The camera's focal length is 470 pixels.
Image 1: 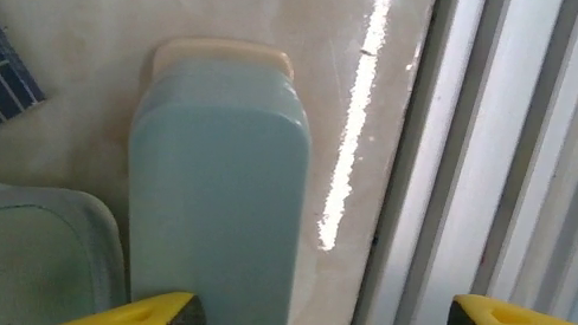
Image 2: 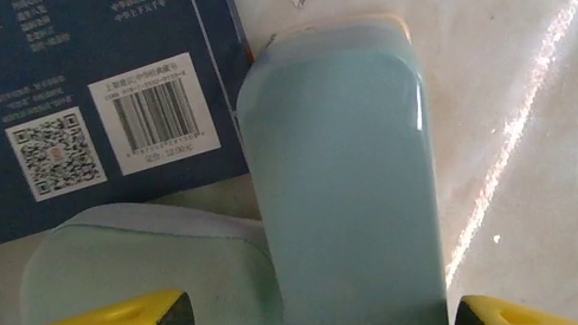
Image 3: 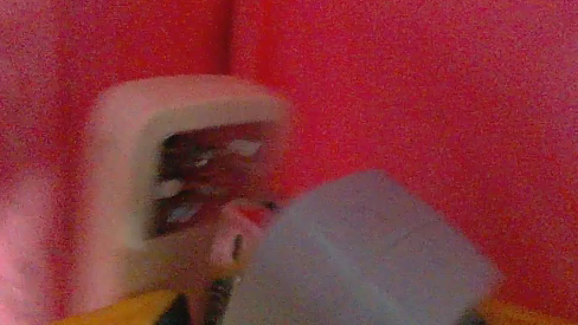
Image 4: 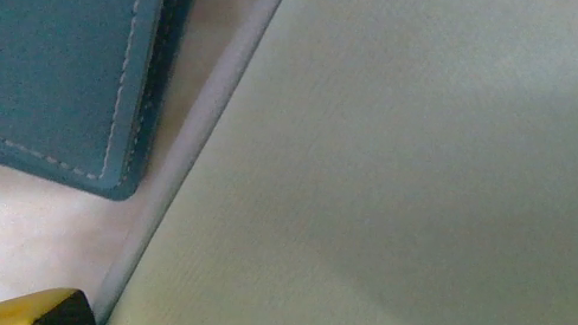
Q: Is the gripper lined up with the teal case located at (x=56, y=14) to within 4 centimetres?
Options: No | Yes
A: No
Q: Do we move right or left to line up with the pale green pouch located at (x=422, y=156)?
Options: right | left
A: right
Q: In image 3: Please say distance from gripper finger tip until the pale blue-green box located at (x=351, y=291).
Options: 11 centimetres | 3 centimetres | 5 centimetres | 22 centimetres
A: 3 centimetres
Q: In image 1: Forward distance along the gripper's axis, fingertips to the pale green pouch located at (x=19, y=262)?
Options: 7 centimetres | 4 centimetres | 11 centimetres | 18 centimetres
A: 4 centimetres
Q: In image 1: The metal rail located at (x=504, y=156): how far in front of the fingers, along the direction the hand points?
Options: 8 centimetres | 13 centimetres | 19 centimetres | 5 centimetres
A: 8 centimetres
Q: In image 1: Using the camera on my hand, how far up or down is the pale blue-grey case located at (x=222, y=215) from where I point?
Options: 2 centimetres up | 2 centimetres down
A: 2 centimetres up
